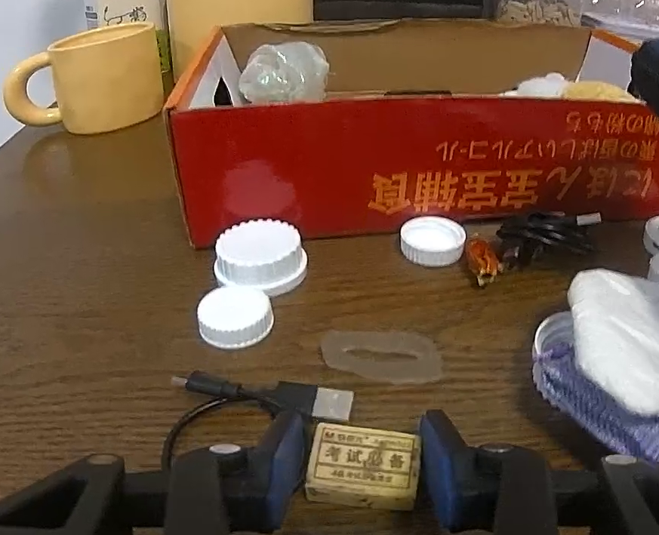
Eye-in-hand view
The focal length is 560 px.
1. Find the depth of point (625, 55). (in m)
0.388 m
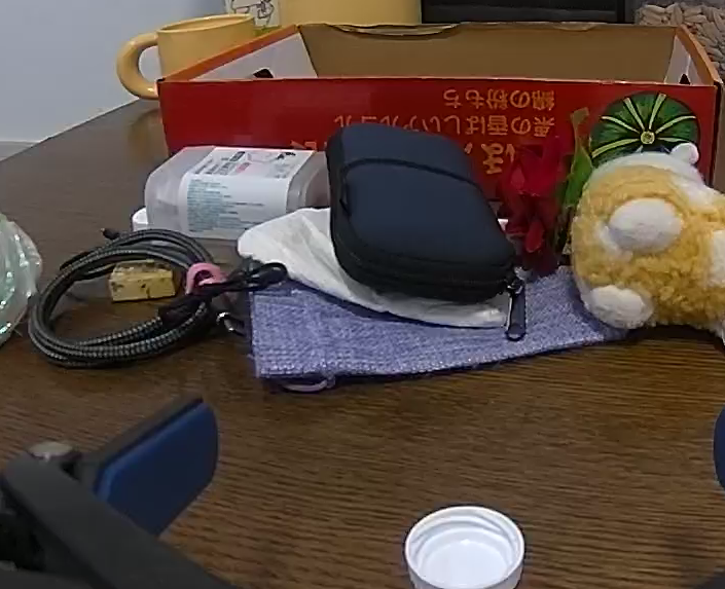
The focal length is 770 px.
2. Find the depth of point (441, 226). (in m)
0.288 m
